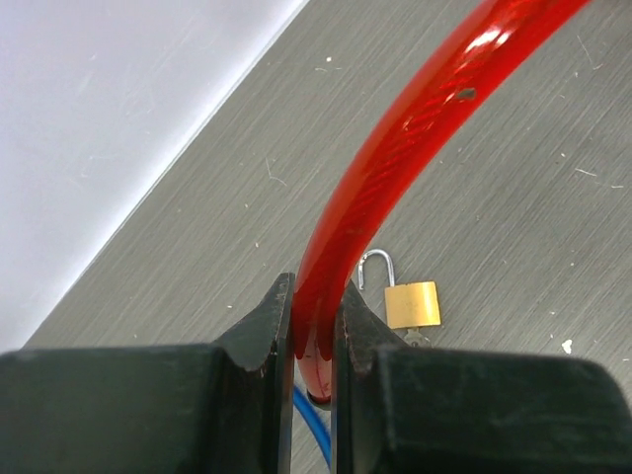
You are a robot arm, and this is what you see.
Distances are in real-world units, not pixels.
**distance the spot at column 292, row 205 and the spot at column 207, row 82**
10 inches

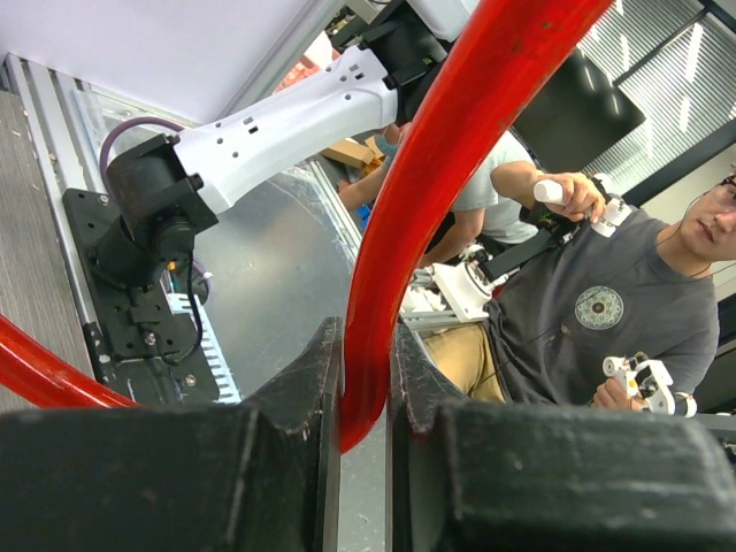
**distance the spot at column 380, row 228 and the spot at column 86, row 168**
21 inches

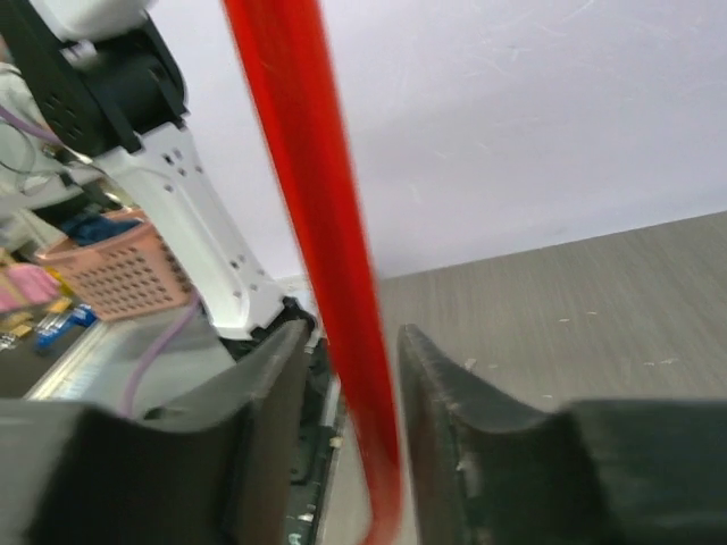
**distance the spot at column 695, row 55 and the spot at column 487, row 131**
10 inches

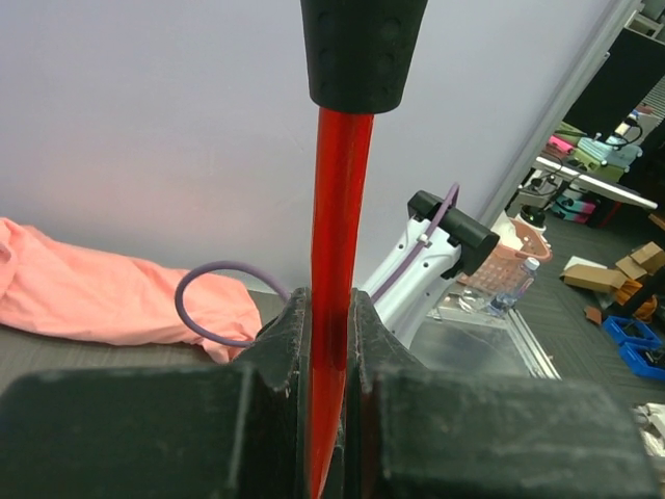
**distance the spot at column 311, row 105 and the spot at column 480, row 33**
12 inches

